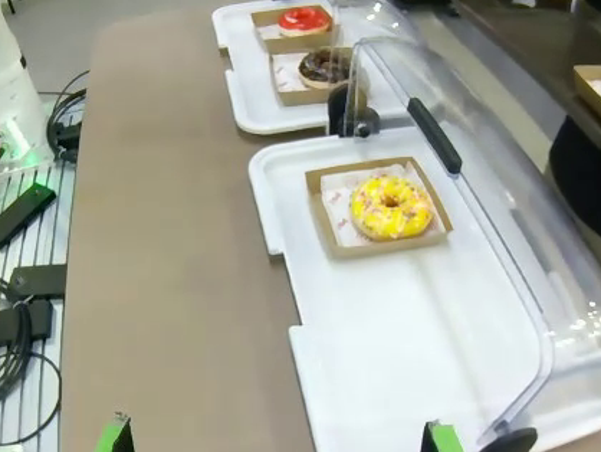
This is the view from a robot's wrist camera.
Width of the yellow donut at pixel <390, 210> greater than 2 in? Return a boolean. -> True
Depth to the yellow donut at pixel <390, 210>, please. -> 56.8 cm
